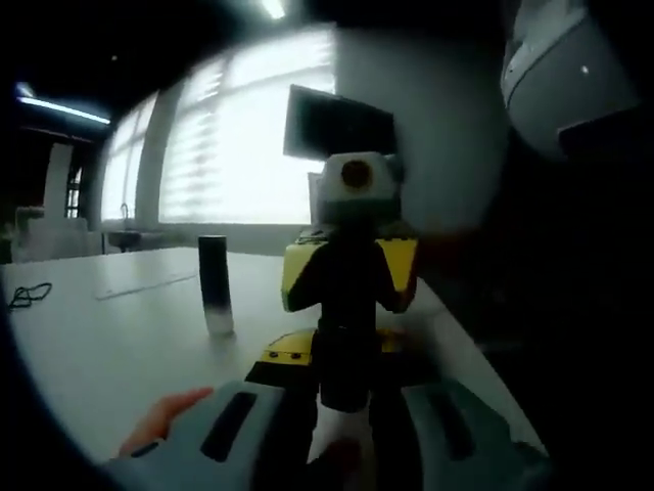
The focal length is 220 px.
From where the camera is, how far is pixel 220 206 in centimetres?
148.7

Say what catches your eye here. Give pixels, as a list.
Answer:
- large blind-covered window (245,133)

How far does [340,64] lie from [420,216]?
124.6cm

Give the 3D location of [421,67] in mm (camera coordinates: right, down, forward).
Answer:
(631, -1223, 1100)

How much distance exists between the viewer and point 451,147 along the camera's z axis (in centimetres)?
109.8

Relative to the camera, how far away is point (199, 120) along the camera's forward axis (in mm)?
1525

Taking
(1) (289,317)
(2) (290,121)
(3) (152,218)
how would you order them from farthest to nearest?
(3) (152,218)
(2) (290,121)
(1) (289,317)

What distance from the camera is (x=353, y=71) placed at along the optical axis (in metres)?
1.220

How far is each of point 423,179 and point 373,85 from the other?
29.08 inches

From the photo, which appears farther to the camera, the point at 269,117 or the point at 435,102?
the point at 269,117

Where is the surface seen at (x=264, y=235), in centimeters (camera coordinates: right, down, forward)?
(-46.6, -1.2, 140.3)

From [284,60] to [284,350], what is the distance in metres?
2.012

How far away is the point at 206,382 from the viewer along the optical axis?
5.85 inches

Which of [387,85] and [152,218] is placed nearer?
[387,85]

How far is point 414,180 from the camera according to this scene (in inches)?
45.94

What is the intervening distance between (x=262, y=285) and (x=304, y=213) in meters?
0.910

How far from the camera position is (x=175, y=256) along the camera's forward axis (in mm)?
707

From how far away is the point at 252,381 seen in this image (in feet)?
0.213
